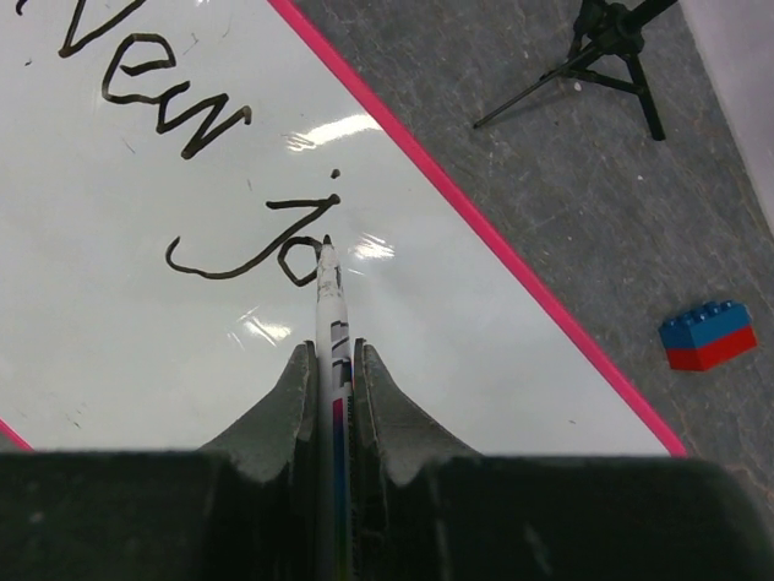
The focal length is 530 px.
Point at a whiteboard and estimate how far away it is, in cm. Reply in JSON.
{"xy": [115, 342], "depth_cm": 25.7}
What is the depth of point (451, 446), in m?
0.078
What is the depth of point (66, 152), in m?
0.226
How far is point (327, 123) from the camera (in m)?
0.195
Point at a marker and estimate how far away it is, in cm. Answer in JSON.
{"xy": [334, 403], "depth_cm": 9.9}
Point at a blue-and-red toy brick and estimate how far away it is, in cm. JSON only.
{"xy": [706, 336], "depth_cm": 43.5}
